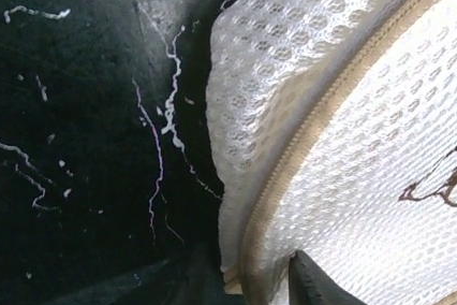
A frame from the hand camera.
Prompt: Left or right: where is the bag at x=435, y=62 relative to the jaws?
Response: right

